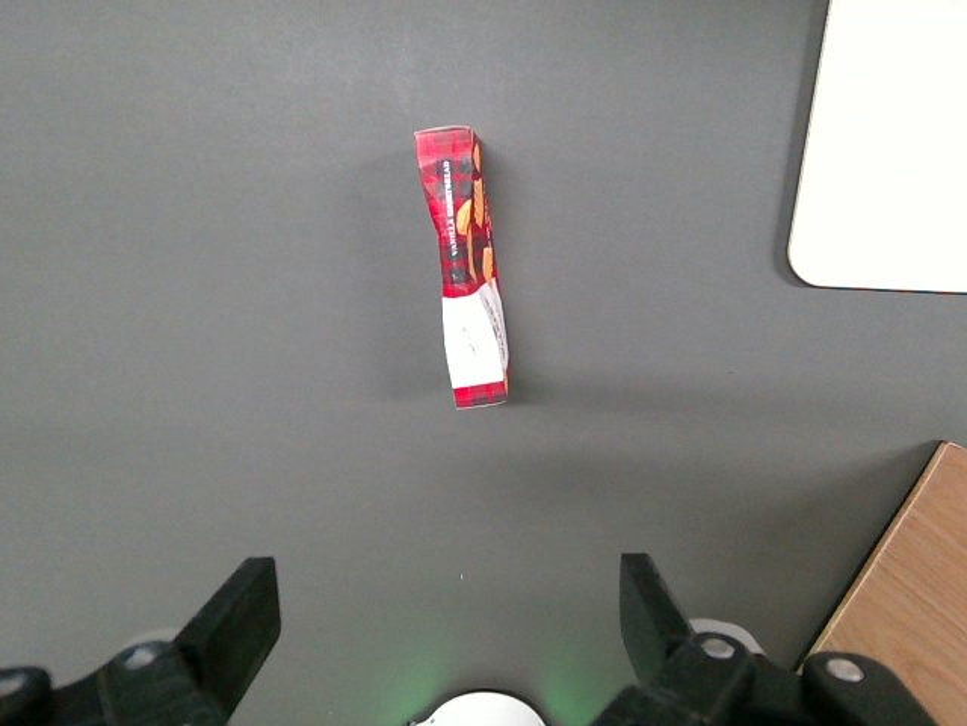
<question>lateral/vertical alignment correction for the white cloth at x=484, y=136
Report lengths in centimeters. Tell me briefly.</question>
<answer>The camera can't see the white cloth from here.</answer>
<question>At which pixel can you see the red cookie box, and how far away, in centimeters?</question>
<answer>x=470, y=269, 45.9cm</answer>
